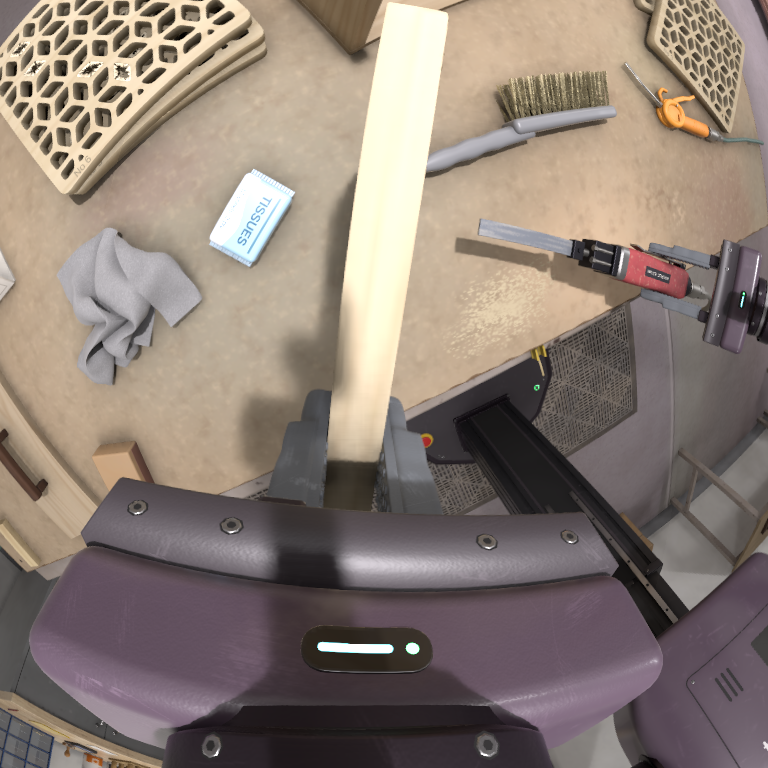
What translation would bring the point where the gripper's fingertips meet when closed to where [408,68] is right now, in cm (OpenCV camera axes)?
(2.0, -9.9, -8.4)

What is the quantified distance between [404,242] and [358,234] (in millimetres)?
13

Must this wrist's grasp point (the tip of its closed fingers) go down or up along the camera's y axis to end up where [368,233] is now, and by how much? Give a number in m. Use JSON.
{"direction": "up", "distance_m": 0.054}

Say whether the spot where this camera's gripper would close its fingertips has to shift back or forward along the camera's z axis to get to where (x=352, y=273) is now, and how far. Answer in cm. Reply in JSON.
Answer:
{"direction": "back", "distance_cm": 6.1}

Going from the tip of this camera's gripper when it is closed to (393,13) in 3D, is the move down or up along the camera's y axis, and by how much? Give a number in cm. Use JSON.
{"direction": "up", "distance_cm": 11.7}

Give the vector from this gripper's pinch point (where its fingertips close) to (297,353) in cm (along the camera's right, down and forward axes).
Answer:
(-8.1, -4.6, 24.1)

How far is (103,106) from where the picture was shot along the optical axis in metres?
0.212

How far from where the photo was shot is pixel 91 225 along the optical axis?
0.294 meters

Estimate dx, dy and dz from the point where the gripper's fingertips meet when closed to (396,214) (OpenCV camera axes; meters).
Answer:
(0.017, -0.059, -0.067)

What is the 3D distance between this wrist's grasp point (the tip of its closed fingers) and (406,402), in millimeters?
296

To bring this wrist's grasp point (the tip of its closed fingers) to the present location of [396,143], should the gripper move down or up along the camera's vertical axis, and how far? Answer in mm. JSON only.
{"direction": "up", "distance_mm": 77}

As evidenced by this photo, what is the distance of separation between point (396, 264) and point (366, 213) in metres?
0.017

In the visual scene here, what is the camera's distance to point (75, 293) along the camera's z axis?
0.965ft

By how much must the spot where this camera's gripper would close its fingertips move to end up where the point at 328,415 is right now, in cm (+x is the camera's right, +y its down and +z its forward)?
(-0.7, -0.1, -2.5)

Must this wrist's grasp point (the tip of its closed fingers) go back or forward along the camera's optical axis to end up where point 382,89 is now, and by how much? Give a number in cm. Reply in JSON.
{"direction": "back", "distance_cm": 8.2}

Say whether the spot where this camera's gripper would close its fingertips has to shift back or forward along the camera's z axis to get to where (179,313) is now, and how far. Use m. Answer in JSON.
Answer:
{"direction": "forward", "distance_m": 0.184}

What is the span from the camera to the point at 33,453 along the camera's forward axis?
1.191 feet

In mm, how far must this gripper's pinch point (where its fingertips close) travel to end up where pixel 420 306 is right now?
270

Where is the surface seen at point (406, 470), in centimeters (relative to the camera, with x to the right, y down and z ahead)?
(0.7, 2.6, 11.1)

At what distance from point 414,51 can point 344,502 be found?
0.489 feet
